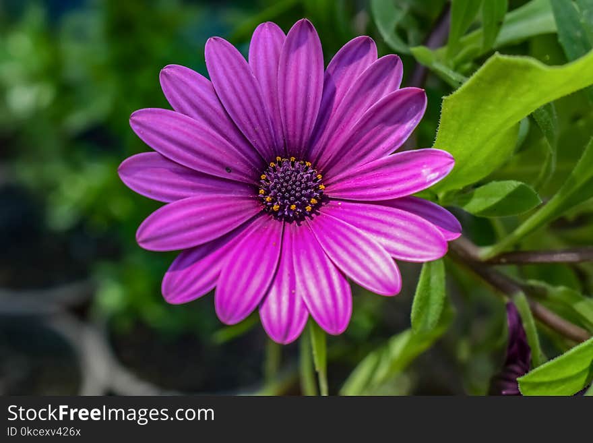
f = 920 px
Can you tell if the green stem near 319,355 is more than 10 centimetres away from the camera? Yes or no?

yes

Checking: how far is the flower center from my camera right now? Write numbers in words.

seventeen centimetres

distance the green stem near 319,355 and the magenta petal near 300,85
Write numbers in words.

five centimetres

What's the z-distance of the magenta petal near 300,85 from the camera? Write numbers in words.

sixteen centimetres

